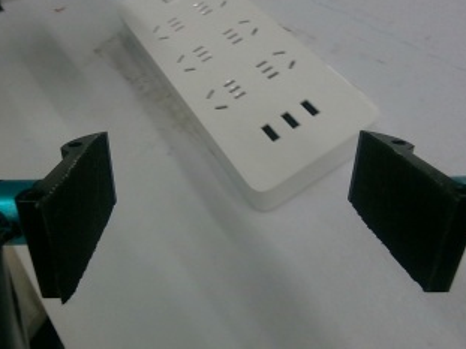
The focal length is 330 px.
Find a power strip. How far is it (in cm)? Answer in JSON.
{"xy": [280, 113], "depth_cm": 19.2}
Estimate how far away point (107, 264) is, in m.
0.20
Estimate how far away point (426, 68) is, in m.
0.22
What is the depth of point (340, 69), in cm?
23.5
